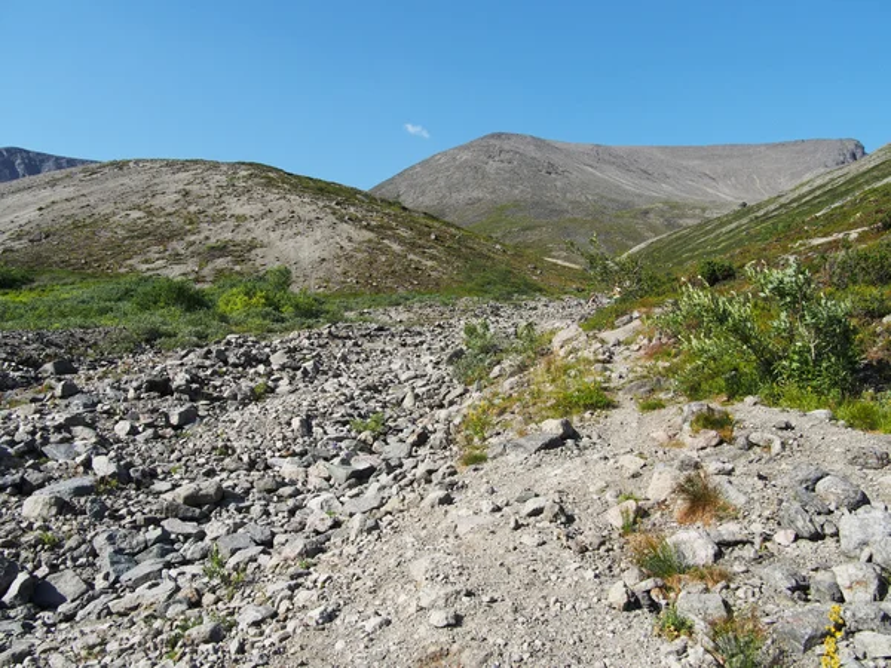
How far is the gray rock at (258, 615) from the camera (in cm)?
570.3
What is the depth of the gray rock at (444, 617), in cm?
511.7
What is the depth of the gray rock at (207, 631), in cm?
547.3
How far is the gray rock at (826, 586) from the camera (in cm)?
459.8
